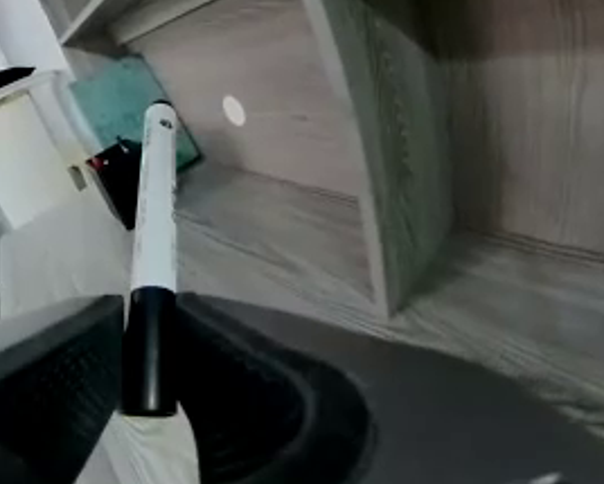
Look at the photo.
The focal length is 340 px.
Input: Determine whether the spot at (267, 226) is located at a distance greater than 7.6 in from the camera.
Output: yes
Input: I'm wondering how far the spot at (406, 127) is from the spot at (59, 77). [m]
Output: 1.527 m
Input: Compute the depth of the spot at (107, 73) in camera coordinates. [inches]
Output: 19.8 in
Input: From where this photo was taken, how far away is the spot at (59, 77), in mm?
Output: 1102 mm
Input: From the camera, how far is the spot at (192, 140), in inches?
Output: 24.7 in
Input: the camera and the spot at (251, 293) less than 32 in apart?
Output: yes
